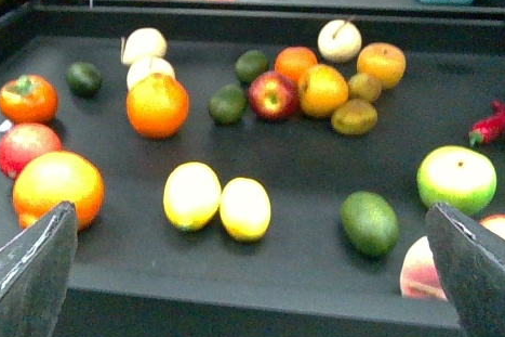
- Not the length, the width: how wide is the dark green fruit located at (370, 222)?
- 2.3 inches
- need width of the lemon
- 2.3 inches
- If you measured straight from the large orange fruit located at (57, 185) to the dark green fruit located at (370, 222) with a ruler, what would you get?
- 13.2 inches
